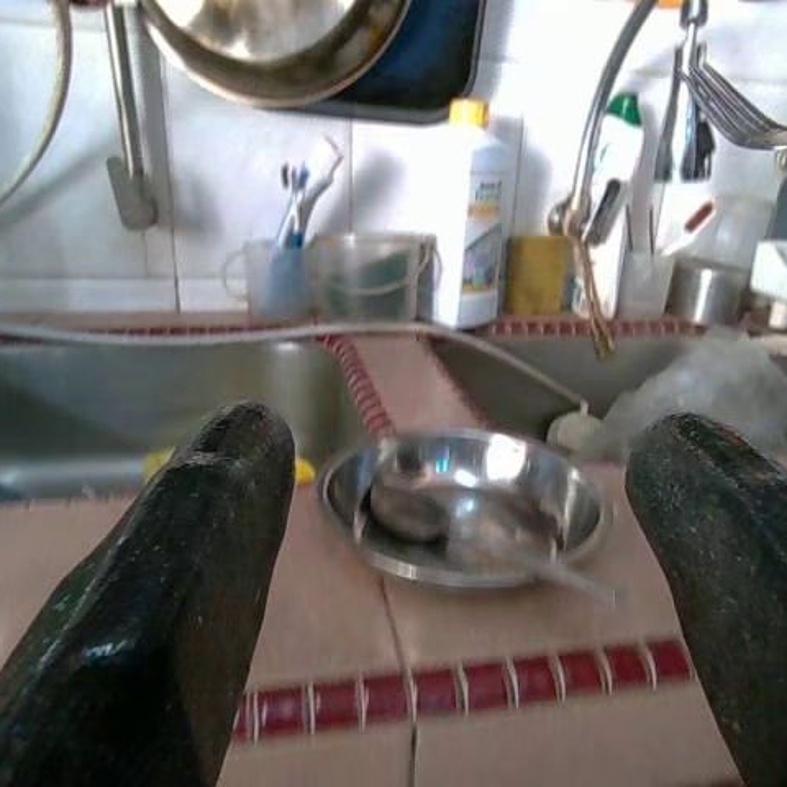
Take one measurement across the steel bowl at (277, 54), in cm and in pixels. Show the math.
Real span ≈ 20.2 cm
Edge pixels: (164, 54), (382, 54)
Span in the image = 382 - 164 = 218 px
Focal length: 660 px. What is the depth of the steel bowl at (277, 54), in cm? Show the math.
Distance from the camera = focal length * real span / span in the image = 660 * 20.2 / 218 = 61.2 cm
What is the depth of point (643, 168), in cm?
77.3
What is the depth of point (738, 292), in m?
0.767
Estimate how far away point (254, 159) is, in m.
0.676
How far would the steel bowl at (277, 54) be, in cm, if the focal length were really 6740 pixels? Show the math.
Distance from the camera = focal length * real span / span in the image = 6740 * 20.2 / 218 = 624.5 cm
